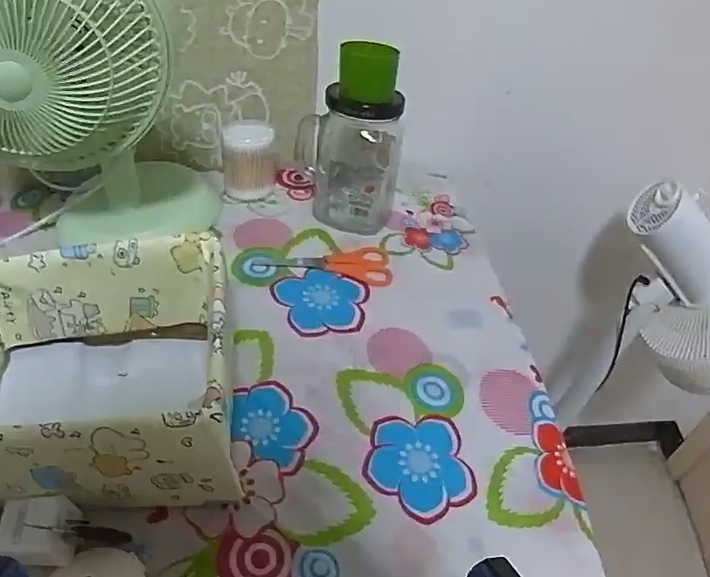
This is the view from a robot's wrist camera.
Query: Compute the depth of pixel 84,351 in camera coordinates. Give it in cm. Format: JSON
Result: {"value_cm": 38.0}
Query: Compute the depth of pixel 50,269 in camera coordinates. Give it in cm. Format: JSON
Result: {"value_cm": 33.5}
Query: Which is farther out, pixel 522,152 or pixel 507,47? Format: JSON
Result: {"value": "pixel 522,152"}
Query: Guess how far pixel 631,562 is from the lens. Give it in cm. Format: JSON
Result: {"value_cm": 106.4}
